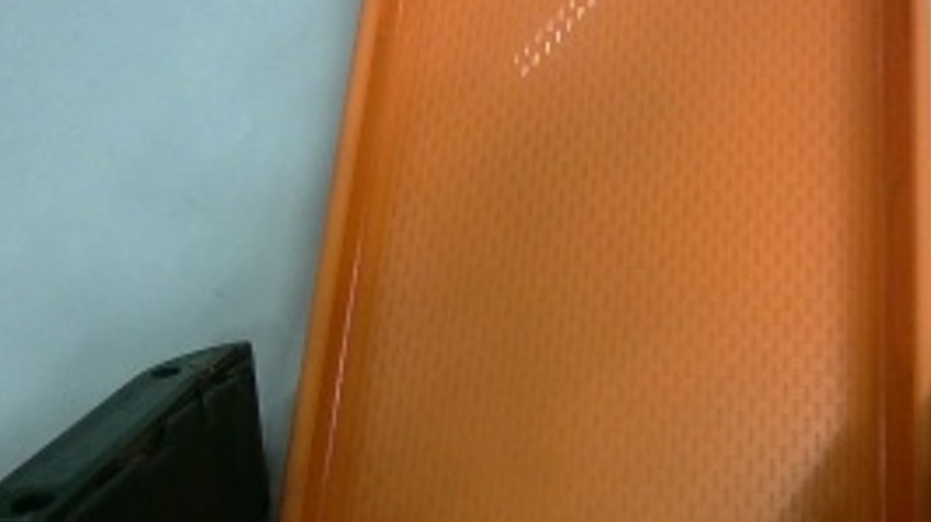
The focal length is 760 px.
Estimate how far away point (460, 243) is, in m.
0.103
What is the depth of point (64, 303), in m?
0.104
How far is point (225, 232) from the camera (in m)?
0.106
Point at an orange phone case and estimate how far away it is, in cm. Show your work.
Pixel: (610, 492)
Edge pixels: (313, 320), (929, 320)
Size in pixels = 929 - 313 = 616 px
Actual size ≈ 7.8 cm
Distance from the camera = focal length * actual size / size in pixels = 760 * 7.8 / 616 = 9.6 cm
